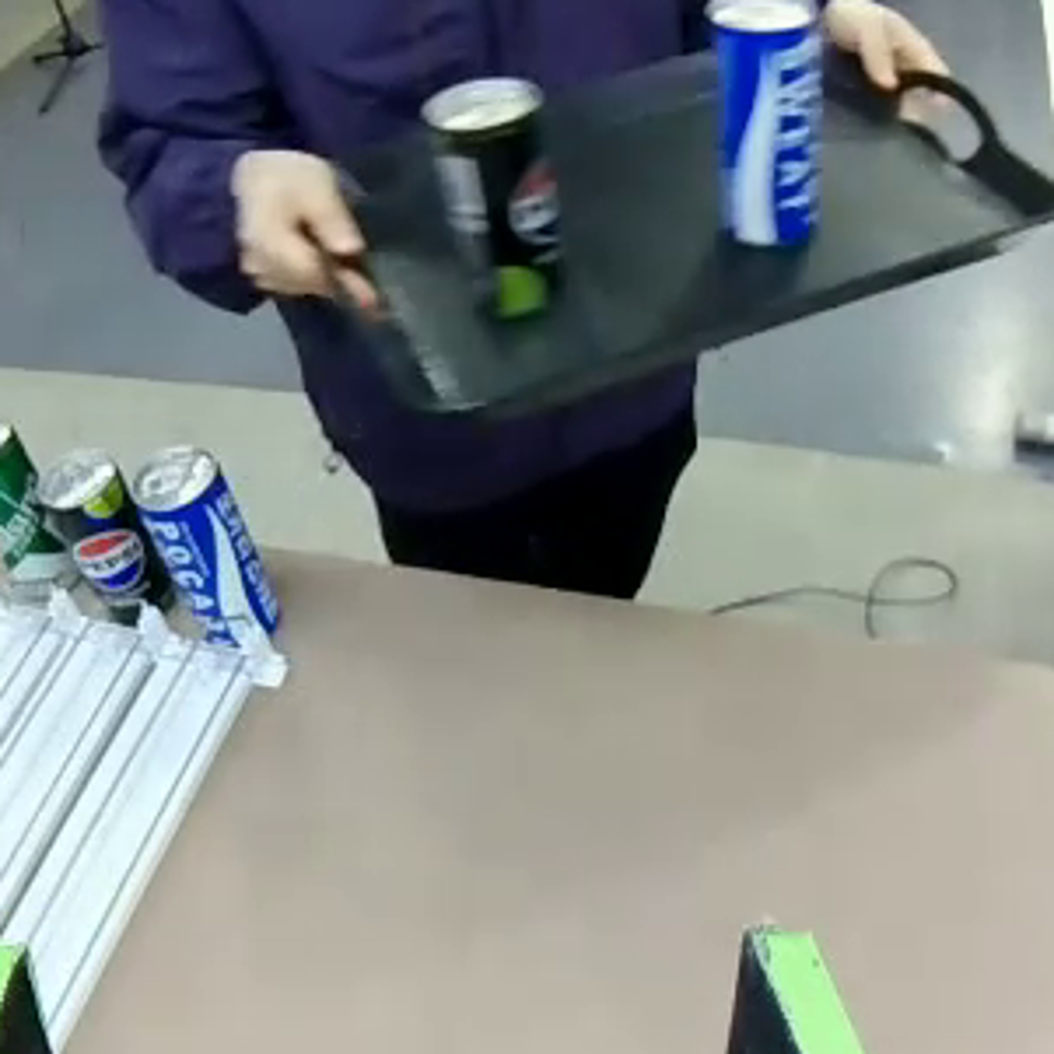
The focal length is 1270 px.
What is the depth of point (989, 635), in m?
1.738
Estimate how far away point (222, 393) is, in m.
2.447
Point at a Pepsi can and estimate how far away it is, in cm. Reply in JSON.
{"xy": [498, 183], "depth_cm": 58.7}
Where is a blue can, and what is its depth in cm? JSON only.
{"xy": [187, 505], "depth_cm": 69.6}
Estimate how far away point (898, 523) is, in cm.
191.9
